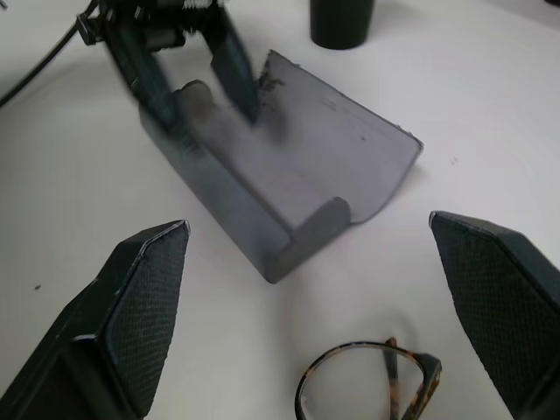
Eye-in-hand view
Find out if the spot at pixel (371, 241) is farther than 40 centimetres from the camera No
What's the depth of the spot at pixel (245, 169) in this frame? 22.8 centimetres
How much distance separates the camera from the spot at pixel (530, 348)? 6.2 centimetres
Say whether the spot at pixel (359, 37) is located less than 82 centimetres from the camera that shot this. Yes
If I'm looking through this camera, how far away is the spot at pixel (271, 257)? 16.2 centimetres
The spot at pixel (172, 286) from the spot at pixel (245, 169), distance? 14.9 centimetres
